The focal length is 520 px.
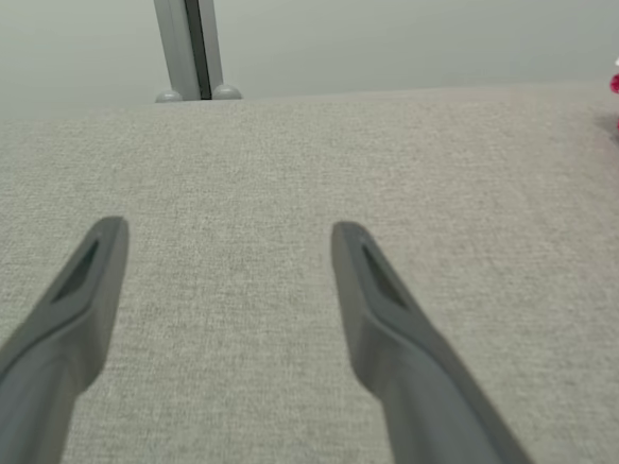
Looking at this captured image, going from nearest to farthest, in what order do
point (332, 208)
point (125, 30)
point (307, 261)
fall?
1. point (307, 261)
2. point (332, 208)
3. point (125, 30)

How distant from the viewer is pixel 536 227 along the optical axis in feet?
0.800

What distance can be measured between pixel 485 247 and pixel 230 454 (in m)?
0.137

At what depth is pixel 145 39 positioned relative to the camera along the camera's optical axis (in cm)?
62.0

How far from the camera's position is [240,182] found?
0.901ft

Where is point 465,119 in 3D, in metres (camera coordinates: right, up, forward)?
(0.095, 0.070, 0.333)

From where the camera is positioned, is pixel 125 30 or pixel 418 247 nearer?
pixel 418 247

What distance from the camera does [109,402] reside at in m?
0.173

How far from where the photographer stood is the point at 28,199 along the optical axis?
26.8 cm

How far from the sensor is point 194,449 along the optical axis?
6.37 inches

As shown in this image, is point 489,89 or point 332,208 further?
point 489,89

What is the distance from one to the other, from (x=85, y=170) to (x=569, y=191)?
0.842 ft

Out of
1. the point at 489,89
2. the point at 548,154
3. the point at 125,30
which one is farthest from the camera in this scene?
the point at 125,30

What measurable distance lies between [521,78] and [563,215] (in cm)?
48.0

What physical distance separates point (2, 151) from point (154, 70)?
359mm

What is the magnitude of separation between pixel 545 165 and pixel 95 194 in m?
0.238

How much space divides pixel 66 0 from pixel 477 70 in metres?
0.511

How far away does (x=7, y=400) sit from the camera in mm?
65

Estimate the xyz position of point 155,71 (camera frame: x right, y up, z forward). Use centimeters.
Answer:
(-19.9, 20.8, 64.4)

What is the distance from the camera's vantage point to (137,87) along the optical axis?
65.5 cm

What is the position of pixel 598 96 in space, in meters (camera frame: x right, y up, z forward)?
(0.188, 0.090, 0.363)

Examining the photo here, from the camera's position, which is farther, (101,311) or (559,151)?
(559,151)

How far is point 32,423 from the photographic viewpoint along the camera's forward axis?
64 millimetres
